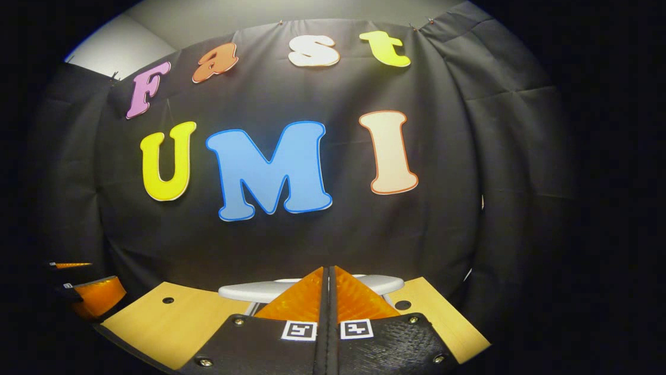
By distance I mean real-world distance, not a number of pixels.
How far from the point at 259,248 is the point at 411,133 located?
66.1 cm

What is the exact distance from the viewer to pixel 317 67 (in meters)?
0.549

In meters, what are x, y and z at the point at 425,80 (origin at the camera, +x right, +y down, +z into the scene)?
(0.383, -0.500, 0.601)

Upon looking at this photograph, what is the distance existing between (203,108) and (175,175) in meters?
0.266

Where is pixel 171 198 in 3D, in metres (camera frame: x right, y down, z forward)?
(-0.536, 0.041, 0.462)

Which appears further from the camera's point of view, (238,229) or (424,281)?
(424,281)

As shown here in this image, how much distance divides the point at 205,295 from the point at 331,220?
58.0 cm

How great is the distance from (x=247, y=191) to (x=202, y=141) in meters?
0.242

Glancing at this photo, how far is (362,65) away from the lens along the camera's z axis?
1.880ft

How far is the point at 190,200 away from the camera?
0.481m

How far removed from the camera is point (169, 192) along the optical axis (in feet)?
1.507

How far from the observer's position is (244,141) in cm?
50.1

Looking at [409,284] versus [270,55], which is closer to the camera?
[270,55]

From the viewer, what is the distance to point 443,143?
1.992ft

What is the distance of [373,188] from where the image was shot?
0.584m

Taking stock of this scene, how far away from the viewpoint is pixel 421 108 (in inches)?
23.84

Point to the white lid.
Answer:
[249,290]

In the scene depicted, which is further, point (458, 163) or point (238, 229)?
point (458, 163)
